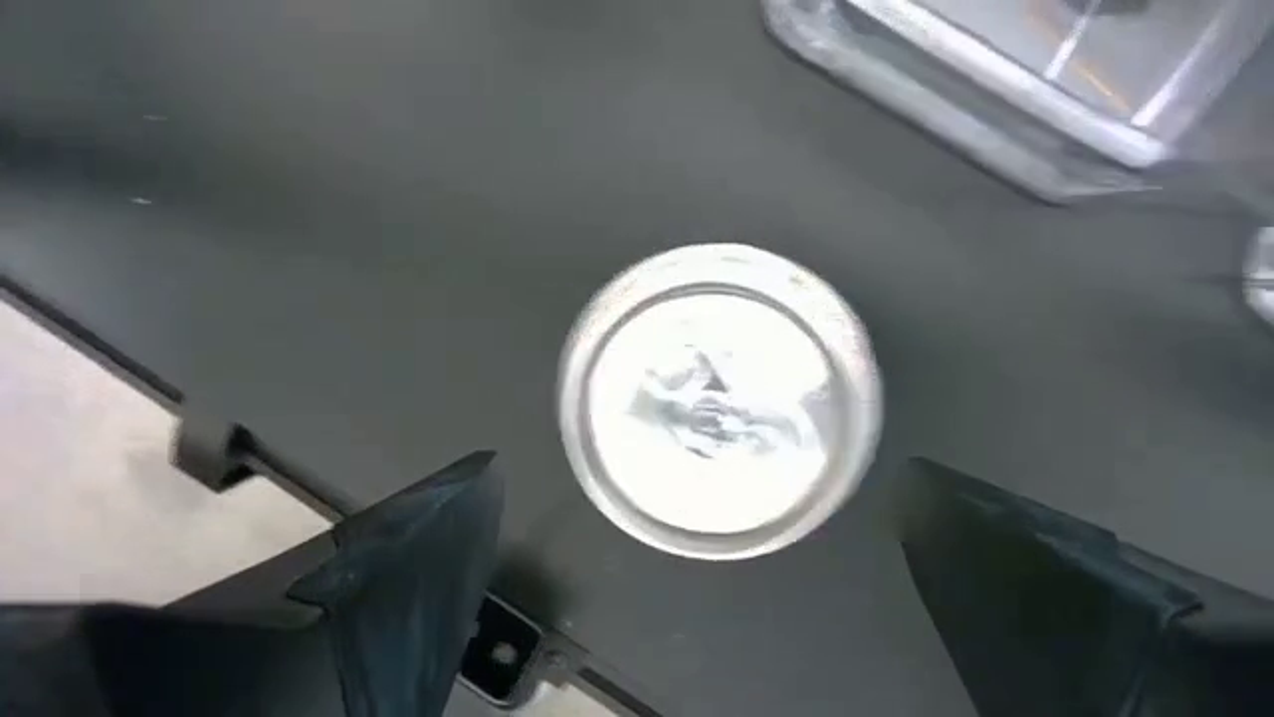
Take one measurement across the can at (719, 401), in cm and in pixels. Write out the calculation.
Real size ≈ 6.6 cm
Opposite edges: (719, 245), (719, 558)
Apparent size = 558 - 245 = 313 px
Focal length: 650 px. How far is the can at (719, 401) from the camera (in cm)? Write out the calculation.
Distance from the camera = focal length · real size / apparent size = 650 · 6.6 / 313 = 13.7 cm
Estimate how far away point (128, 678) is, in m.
0.04
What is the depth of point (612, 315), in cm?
13.6
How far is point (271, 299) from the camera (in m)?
0.28
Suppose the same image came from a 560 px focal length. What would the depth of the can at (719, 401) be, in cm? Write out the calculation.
Distance from the camera = focal length · real size / apparent size = 560 · 6.6 / 313 = 11.8 cm
